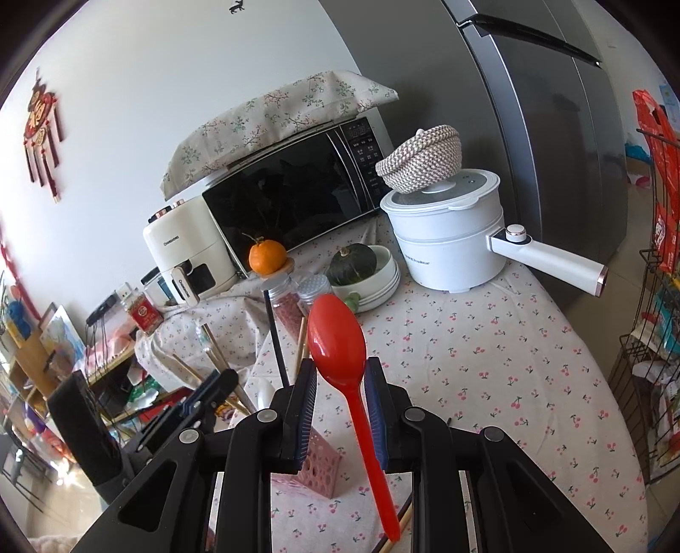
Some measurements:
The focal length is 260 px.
- How far does the camera sit from the table near (489, 362)? Roughly is fine. Reply in plain English.
- Its depth is about 32 cm.
- please estimate depth for pixel (494, 275)
Roughly is fine. Reply in plain English.
- It's roughly 42 cm from the lens.
- Judge whether the red plastic spoon near (340, 349) lies more than 8 cm away from the camera. Write 1 for yes and 0 for no.
- 1
- Which object lies further away from the lens, pixel (559, 364) or pixel (263, 316)? Reply in plain English.
- Pixel (263, 316), it's more distant.
- Give an estimate of the distance between the red plastic spoon near (340, 349) and pixel (351, 517). Roughly is fine. Reply in plain English.
- 24 cm or so.
- Distance between pixel (559, 364) and the table near (489, 362) please
Roughly is fine. Reply in plain English.
- Approximately 11 cm.
